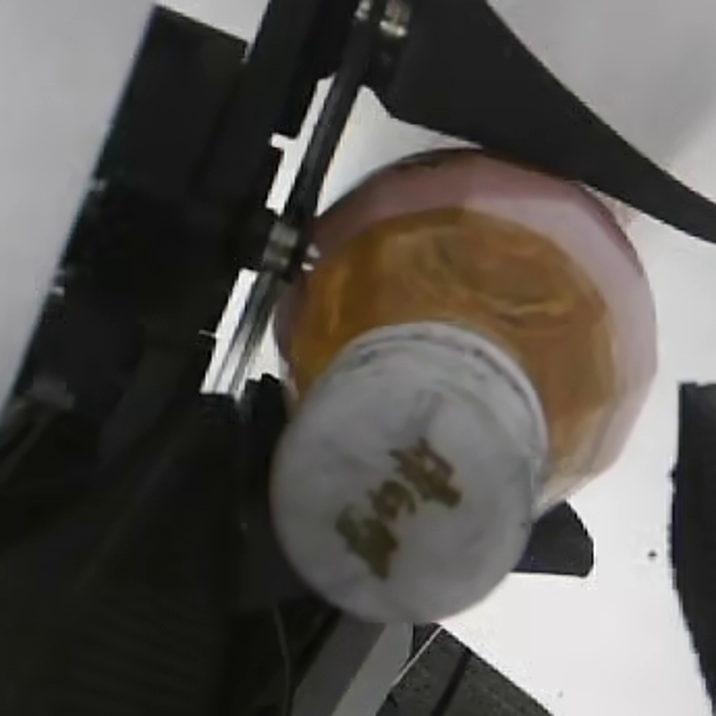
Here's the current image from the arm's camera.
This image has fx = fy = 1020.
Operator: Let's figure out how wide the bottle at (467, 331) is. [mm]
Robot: 60 mm
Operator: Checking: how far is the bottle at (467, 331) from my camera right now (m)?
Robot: 0.130 m
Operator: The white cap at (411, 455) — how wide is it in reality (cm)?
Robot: 3.0 cm
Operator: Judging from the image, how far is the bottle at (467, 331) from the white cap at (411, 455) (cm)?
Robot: 2.0 cm
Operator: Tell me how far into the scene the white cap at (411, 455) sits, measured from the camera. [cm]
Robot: 11.6 cm
